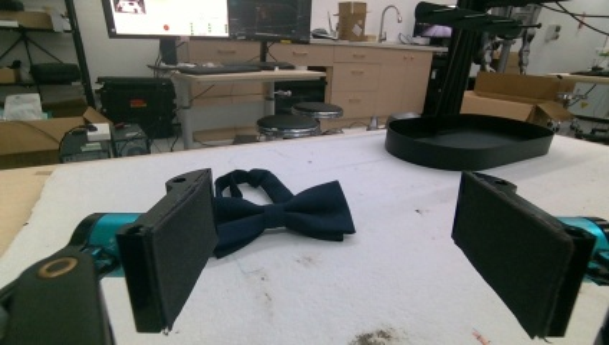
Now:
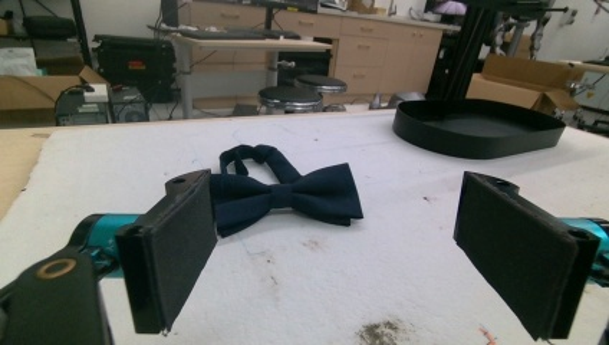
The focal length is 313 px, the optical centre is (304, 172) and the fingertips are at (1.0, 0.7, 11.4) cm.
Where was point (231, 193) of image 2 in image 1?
[225, 215]
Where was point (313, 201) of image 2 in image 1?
[306, 219]
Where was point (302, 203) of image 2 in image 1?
[295, 221]
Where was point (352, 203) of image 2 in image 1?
[344, 218]
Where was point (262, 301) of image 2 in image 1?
[256, 317]
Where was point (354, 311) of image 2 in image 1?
[346, 322]
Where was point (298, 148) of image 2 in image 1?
[292, 171]
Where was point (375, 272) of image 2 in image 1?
[368, 283]
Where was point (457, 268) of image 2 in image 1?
[450, 276]
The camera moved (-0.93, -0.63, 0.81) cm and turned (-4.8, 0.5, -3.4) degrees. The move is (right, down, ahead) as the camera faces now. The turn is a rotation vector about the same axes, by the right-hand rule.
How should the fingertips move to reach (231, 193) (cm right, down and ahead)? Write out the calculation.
Match in image 1: (225, 215)
Lens distortion: small
With the camera's turn undone = (225, 215) rotated by (4.8, -0.5, 3.4) degrees = (221, 184)
Disparity in x = 221 - 231 = -10 px
Pixels from centre = 221 - 304 = -83 px
Depth = (focal length · move right - pixels from centre · move ahead) / disparity = (313 · (-0.93) - (-83) · 0.81) / (-10) = (-291.09 - (-67.23)) / (-10) = -223.86 / (-10) = 22.4 cm
Right of the camera = (x - centre x) · depth / focal length = (231 - 304) · 22.4 / 313 = -5.2 cm
Down from the camera = (y - centre y) · depth / focal length = (193 - 172) · 22.4 / 313 = 1.5 cm
Offset = (right, down, depth) - fingertips = (-5.2, 1.5, 22.4) - (1.0, 0.7, 11.4) = (-6.2, 0.8, 11.0) cm
Is that point where the fingertips would close? no
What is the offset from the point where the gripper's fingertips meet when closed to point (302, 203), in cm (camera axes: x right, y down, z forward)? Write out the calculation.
Match in image 1: (295, 221)
Lens distortion: small
With the camera's turn undone = (295, 221) rotated by (4.8, -0.5, 3.4) degrees = (290, 194)
Disparity in x = 290 - 302 = -12 px
Pixels from centre = 290 - 304 = -14 px
Depth = (focal length · move right - pixels from centre · move ahead) / disparity = (313 · (-0.93) - (-14) · 0.81) / (-12) = (-291.09 - (-11.34)) / (-12) = -279.75 / (-12) = 23.3 cm
Right of the camera = (x - centre x) · depth / focal length = (302 - 304) · 23.3 / 313 = -0.1 cm
Down from the camera = (y - centre y) · depth / focal length = (203 - 172) · 23.3 / 313 = 2.3 cm
Offset = (right, down, depth) - fingertips = (-0.1, 2.3, 23.3) - (1.0, 0.7, 11.4) = (-1.1, 1.6, 11.9) cm
Is that point where the fingertips would close? no
